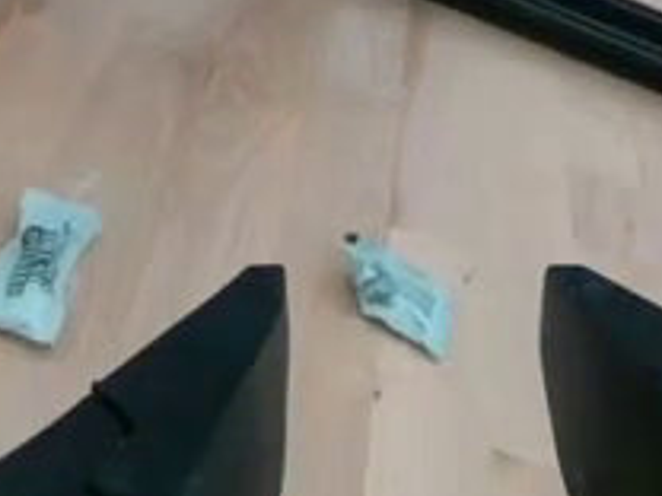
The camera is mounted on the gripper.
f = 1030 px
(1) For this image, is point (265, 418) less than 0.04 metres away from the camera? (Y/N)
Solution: N
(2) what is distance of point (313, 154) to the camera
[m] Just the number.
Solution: 0.464
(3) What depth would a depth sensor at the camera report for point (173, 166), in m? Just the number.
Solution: 0.422
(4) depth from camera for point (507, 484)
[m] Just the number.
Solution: 0.378
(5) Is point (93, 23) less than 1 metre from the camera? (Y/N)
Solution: Y
